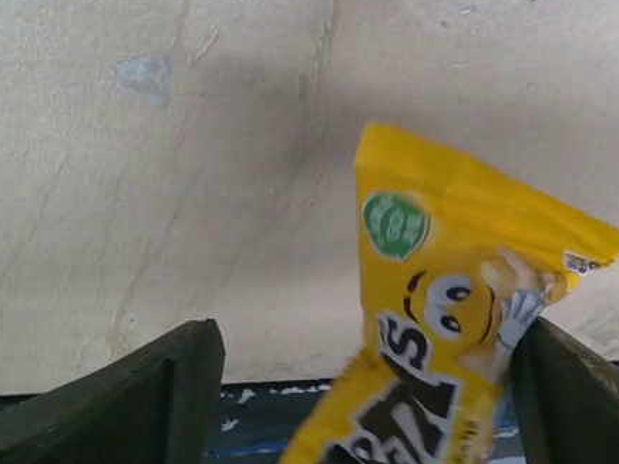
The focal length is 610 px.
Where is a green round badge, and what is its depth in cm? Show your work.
Location: (396, 219)
Edge pixels: (368, 199), (416, 247)
Apparent span = sqrt((416 - 368)^2 + (247 - 199)^2) = 68 px
True span: about 1.5 cm
Depth = focal length * true span / apparent span = 610 * 1.5 / 68 = 13.5 cm
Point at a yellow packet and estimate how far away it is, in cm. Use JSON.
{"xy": [480, 248], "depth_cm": 13.0}
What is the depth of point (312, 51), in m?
0.184
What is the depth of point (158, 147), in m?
0.198
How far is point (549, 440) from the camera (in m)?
0.115
